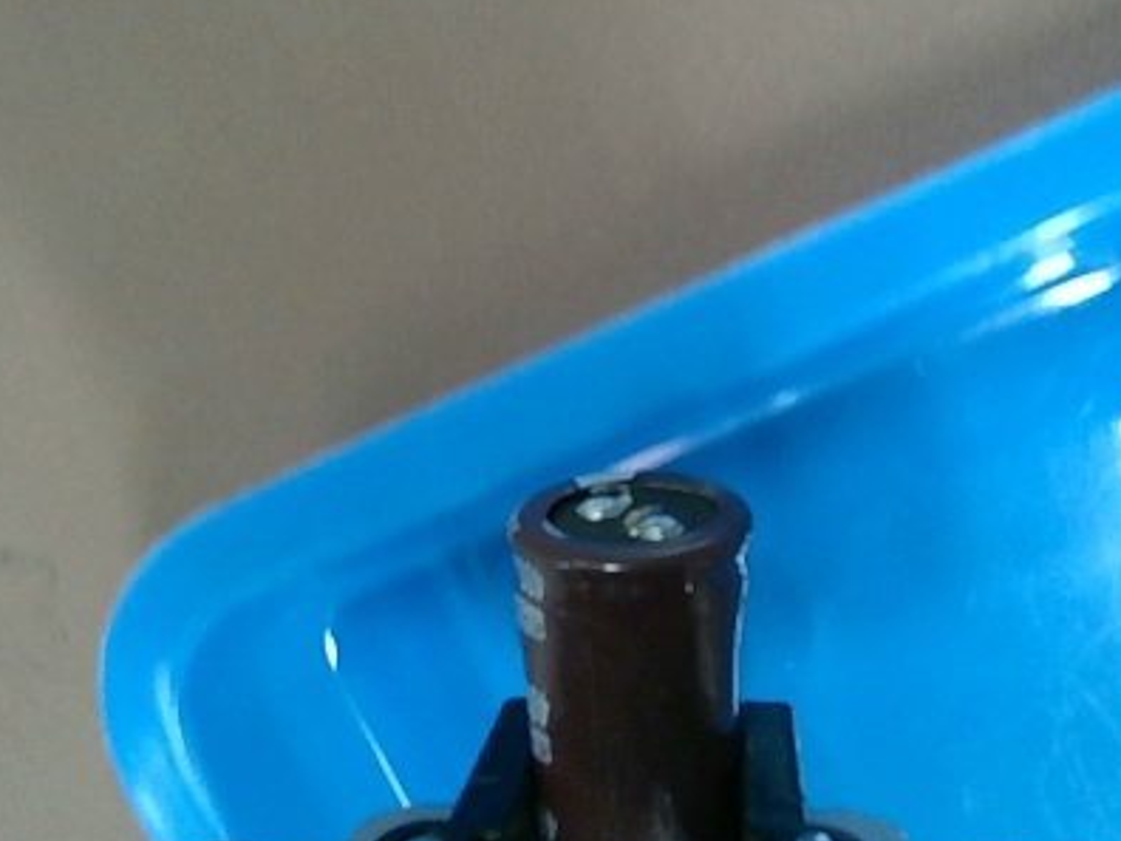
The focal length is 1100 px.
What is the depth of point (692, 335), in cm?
14.2
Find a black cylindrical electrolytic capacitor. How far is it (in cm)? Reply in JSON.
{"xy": [627, 562], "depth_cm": 12.1}
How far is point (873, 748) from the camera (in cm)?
18.1
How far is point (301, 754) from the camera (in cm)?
18.5
